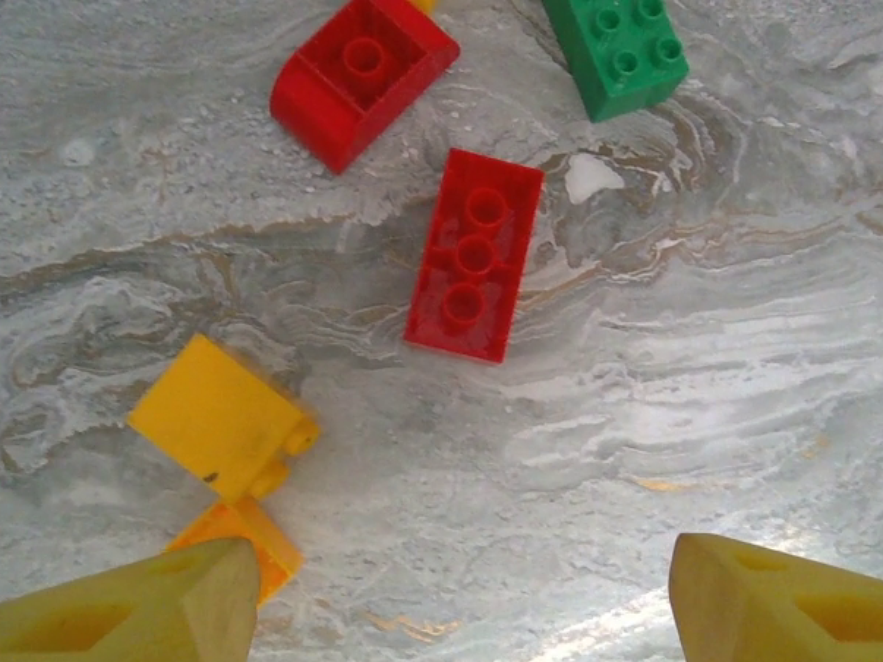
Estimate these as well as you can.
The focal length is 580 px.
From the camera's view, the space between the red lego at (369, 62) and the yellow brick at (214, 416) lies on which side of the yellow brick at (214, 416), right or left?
Right
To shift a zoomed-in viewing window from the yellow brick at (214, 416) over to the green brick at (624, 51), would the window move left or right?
Right
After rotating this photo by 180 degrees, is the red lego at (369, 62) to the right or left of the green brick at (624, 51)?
Right
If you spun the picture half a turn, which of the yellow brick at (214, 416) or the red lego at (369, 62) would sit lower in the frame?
The red lego
